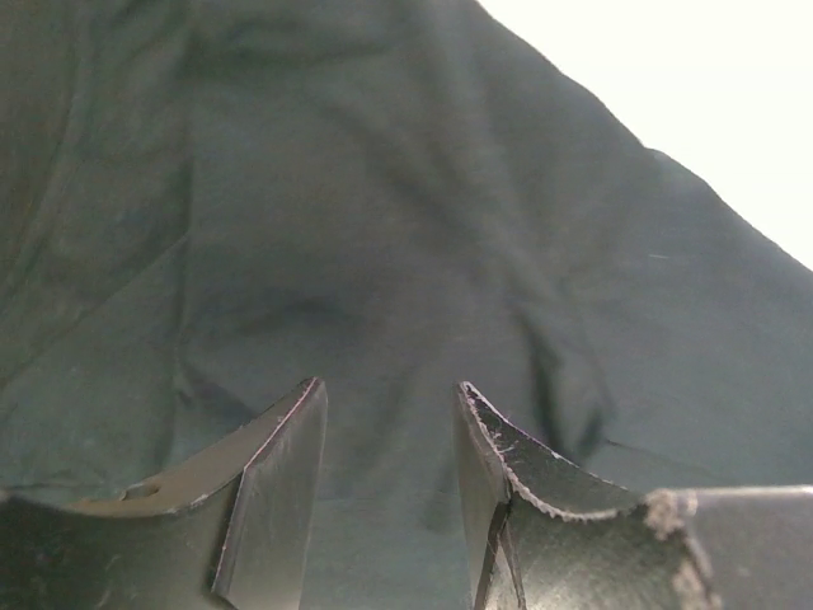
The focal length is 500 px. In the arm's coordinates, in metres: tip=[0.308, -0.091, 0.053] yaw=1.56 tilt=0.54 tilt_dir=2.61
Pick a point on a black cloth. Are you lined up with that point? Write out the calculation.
Black cloth: pixel (263, 196)
Spot straight below the gripper: (358, 332)
Error right in the image: about -0.030 m
Error up in the image: about 0.053 m
Image right, in the arm's axes = (cos(yaw), sin(yaw)) = (cos(1.56), sin(1.56)) = (0.011, 1.000)
Image up, in the arm's axes = (-sin(yaw), cos(yaw)) = (-1.000, 0.011)
Move = error right * image right + error up * image up = -0.030 * (0.011, 1.000) + 0.053 * (-1.000, 0.011) = (-0.053, -0.029) m
Target = tip + move = (0.308, -0.091) + (-0.053, -0.029) = (0.255, -0.120) m
Length of the move = sqrt((-0.053)^2 + (-0.029)^2) = 0.060 m
Lined up (within 0.02 m)? 0.060 >= 0.02, so no
